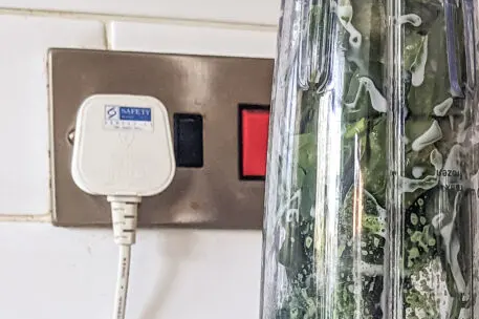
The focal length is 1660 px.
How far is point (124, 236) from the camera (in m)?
0.82
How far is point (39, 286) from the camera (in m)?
0.83
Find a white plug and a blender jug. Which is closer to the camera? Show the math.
White plug: at (123, 153), depth ≈ 82.1 cm
Blender jug: at (375, 192), depth ≈ 61.8 cm
Depths: 61.8 < 82.1
Answer: blender jug
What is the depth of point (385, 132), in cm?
61.8
